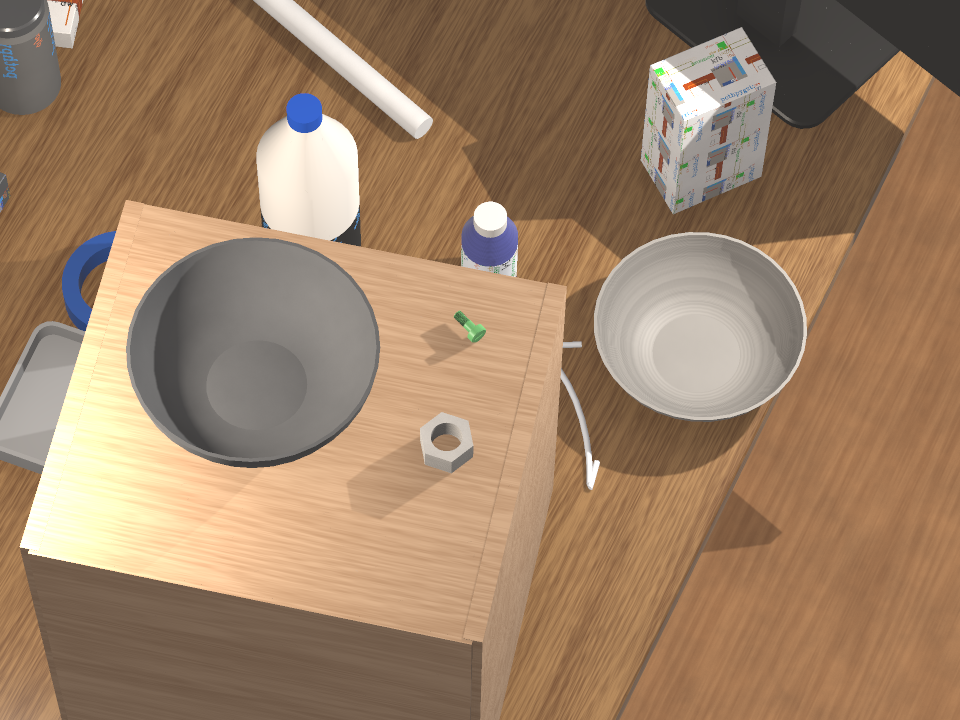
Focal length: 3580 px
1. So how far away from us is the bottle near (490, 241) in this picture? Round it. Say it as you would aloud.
three hundred twenty-two centimetres
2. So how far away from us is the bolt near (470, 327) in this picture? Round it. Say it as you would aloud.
two hundred eighty-five centimetres
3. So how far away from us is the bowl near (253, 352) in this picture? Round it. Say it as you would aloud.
two hundred eighty-five centimetres
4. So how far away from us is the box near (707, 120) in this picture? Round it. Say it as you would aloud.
three hundred twenty-two centimetres
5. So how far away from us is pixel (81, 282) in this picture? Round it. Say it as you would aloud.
three hundred thirty centimetres
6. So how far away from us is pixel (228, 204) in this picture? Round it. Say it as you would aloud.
three hundred thirty-five centimetres
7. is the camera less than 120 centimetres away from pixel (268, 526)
no
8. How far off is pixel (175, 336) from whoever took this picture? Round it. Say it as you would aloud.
two hundred eighty-three centimetres
